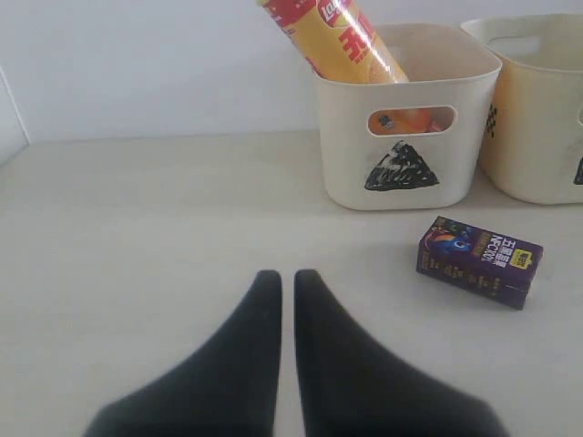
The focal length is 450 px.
Measured from the camera, the spot at pixel (208, 142) is 68.7 centimetres away.
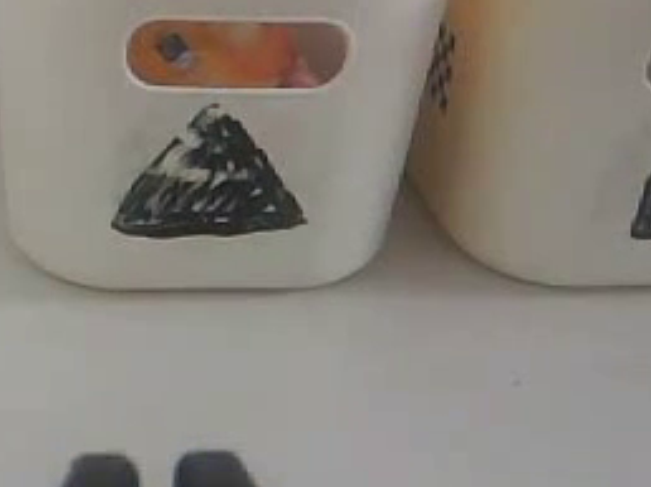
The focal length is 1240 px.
Measured from the camera, the spot at pixel (147, 56) is 45.9 centimetres away.
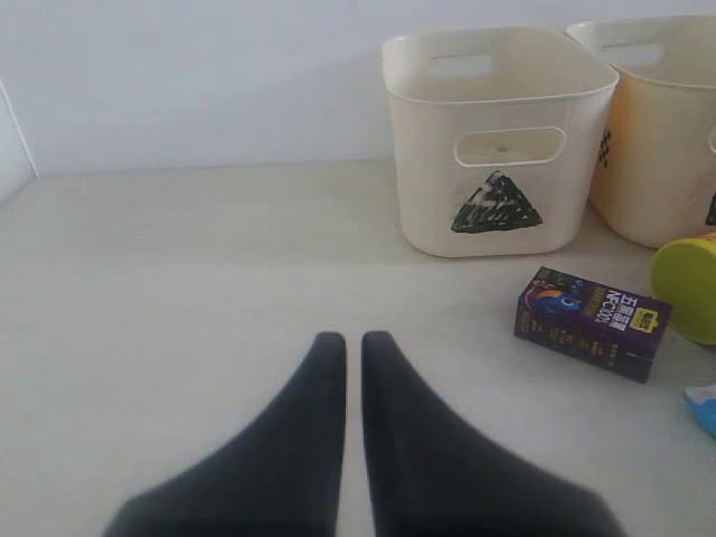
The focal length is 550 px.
Measured from the camera, the spot at pixel (434, 328) is 41.3 centimetres away.
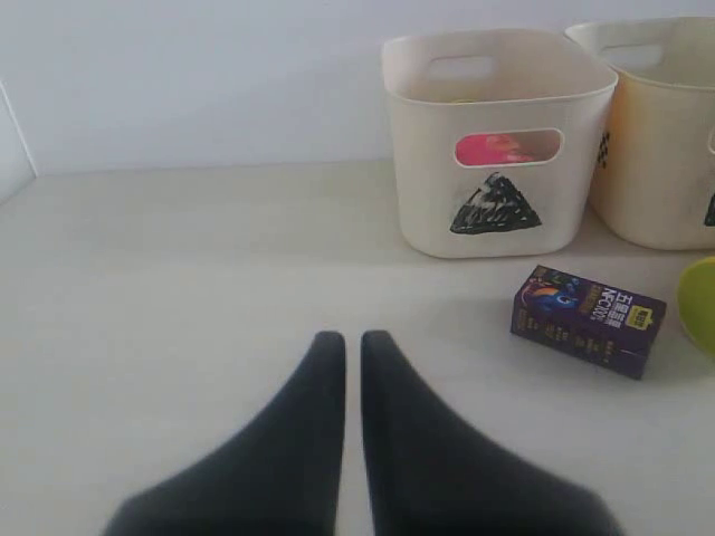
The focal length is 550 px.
Measured from the camera, the spot at pixel (388, 220) is 56.3 centimetres away.
